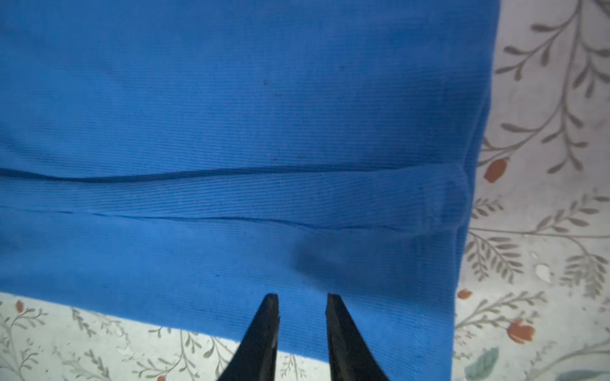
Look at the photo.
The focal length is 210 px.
the shallow ridge at column 264, row 194 distance from viewpoint ... 0.106 m
the spot at pixel column 182, row 366 depth estimate ... 0.151 m
the shallow ridge at column 264, row 194 / the spot at pixel column 213, row 294 distance ... 0.069 m
viewer distance to the spot at pixel column 369, row 320 ... 0.113 m
the spot at pixel column 160, row 239 depth value ... 0.120 m
real distance the spot at pixel column 494, row 301 to the spot at pixel column 139, row 249 ... 0.196 m
the spot at pixel column 134, row 71 z distance from camera ... 0.106 m
